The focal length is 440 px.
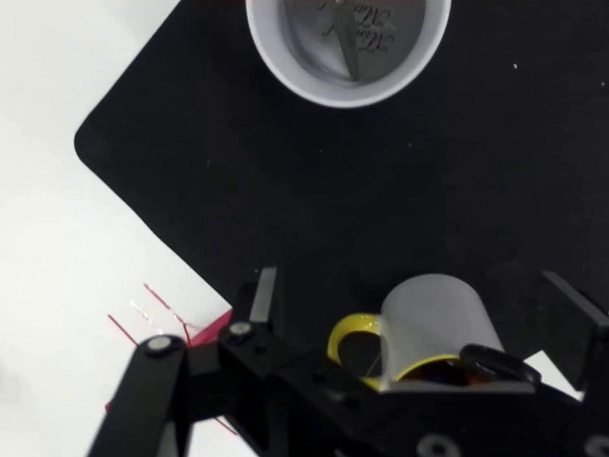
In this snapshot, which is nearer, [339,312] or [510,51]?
[510,51]

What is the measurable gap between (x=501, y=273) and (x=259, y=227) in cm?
18.6

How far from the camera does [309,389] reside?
0.293 ft

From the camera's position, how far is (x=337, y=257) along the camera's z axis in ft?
1.13

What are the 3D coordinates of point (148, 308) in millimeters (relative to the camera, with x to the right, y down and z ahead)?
(-138, 70, 394)

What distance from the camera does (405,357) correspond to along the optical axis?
0.27 m

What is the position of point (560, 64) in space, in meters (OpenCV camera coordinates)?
(0.160, -0.103, 0.274)

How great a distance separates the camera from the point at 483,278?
333 mm

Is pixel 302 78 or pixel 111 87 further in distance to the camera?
pixel 111 87

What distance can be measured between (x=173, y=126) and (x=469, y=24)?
21.2 centimetres

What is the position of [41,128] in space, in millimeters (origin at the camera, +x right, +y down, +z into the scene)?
(-202, -77, 346)

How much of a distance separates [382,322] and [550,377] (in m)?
0.15

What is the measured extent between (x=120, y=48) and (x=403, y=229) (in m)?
0.24

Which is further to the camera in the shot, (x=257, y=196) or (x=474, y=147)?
(x=257, y=196)

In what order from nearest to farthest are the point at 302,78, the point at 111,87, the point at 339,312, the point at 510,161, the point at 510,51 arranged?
1. the point at 302,78
2. the point at 510,51
3. the point at 510,161
4. the point at 111,87
5. the point at 339,312

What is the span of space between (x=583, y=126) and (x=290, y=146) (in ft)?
0.64

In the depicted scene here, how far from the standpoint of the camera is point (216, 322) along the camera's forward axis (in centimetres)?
38.6

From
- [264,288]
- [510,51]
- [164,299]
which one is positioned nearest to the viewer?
[264,288]

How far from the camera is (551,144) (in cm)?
29.2

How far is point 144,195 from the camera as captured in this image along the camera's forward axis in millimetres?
351

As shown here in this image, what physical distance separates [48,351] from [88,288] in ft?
0.30

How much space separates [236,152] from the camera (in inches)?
12.83

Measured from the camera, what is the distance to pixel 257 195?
335 millimetres
